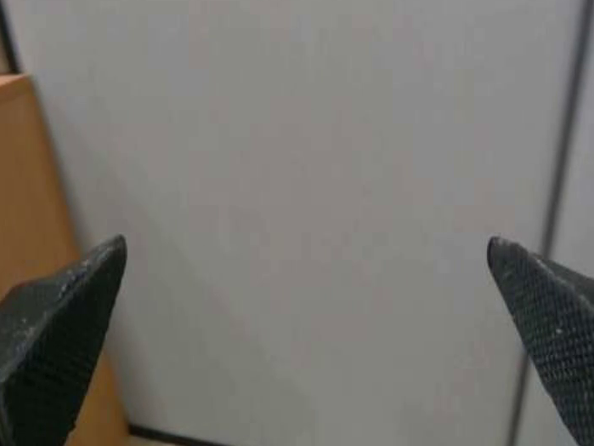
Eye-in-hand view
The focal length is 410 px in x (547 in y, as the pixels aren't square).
Taking depth into account, the point at column 545, row 85 and the point at column 471, row 20 are 81 mm apart.
As for the point at column 92, row 192 and the point at column 545, row 85, the farther away is the point at column 92, row 192.
The distance from the point at column 332, row 180 to the point at column 138, row 336 is 346 mm.
The 3D distance between the point at column 249, row 155 and the point at column 479, row 21 comes to 240 mm.
The point at column 249, row 155 lies at roughly 456 mm from the camera.
